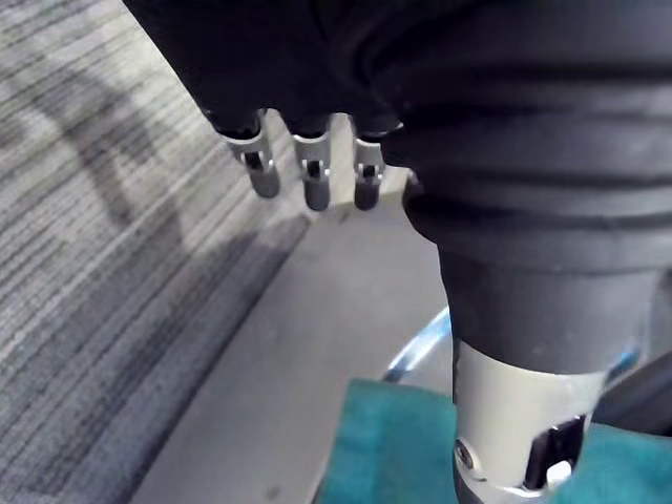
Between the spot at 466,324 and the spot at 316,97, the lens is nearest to the spot at 466,324.
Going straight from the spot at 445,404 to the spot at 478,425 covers 1.9in.
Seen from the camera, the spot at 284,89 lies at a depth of 3.6in.
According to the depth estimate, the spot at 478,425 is 3.0in from the camera.
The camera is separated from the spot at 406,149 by 2.4in.
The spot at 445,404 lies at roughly 4.8in from the camera.
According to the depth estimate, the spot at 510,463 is 3.0in from the camera.
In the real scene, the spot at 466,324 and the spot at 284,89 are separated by 3.2in, point to point.
